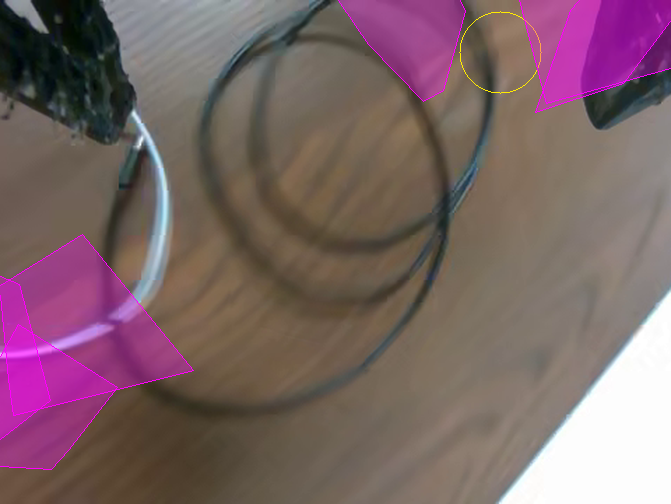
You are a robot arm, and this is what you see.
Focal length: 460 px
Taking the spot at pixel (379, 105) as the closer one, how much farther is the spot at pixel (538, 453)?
about 9.9 cm
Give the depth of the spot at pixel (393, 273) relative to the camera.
about 32.5 cm
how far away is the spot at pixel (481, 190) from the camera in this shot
about 35.3 cm
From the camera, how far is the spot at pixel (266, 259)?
about 28.5 cm
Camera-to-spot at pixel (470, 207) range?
about 34.9 cm
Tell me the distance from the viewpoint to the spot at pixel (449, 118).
about 33.3 cm
